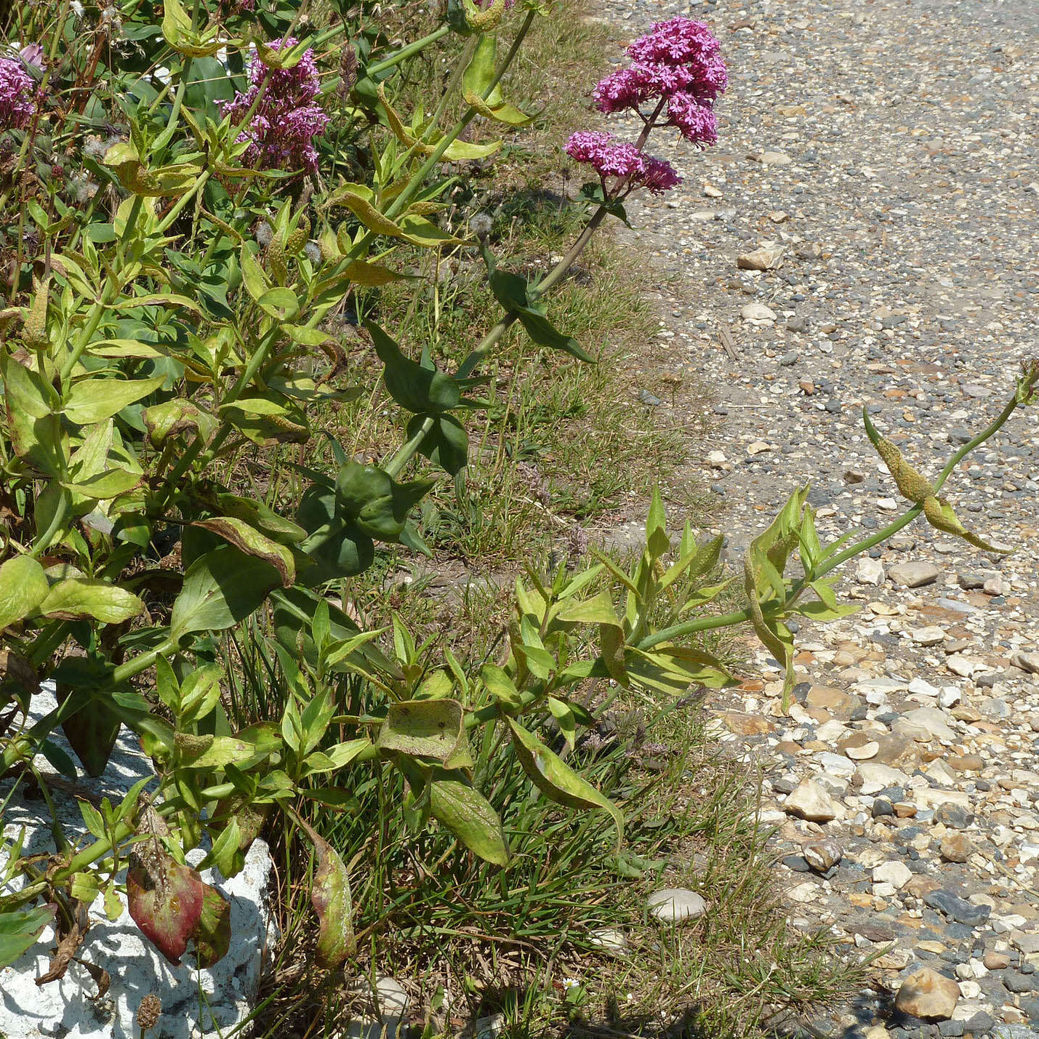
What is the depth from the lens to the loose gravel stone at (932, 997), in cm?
241.4
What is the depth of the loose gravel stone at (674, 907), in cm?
246.3
